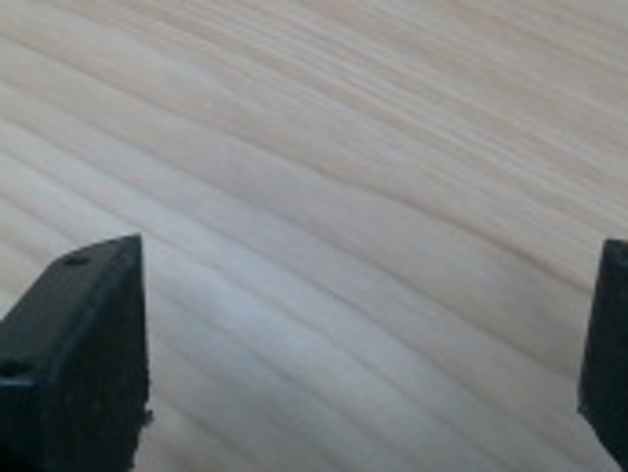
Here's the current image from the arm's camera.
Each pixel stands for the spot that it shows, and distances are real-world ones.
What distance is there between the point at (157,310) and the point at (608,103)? Roughly 9.2 cm.
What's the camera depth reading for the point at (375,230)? Roughly 13.4 cm.
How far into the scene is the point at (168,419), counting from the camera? Roughly 11.6 cm.
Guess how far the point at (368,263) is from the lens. Roughly 13.1 cm.
